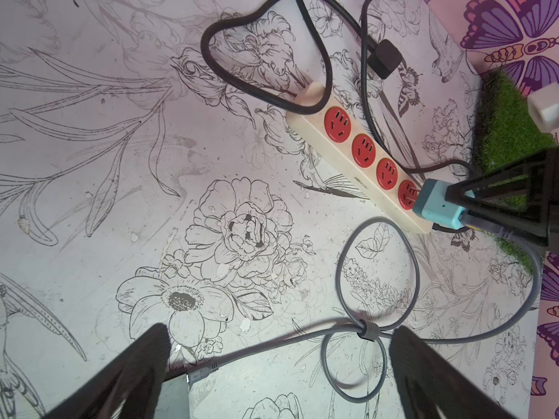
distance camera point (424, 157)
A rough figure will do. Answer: 37 centimeters
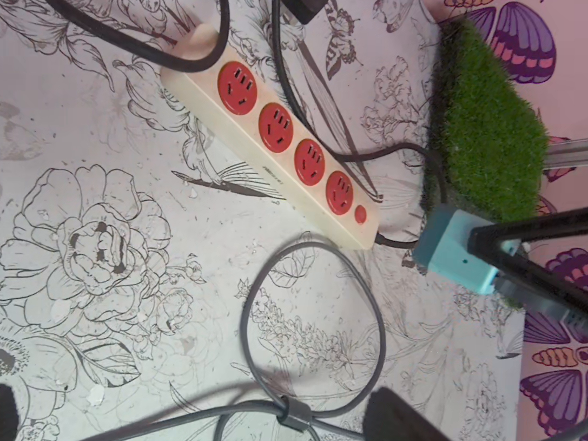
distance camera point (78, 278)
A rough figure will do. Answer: 20 centimeters
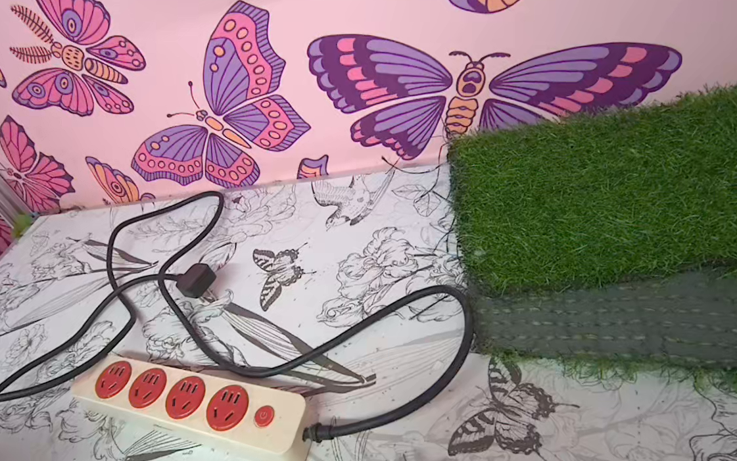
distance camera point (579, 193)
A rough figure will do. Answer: 43 centimeters
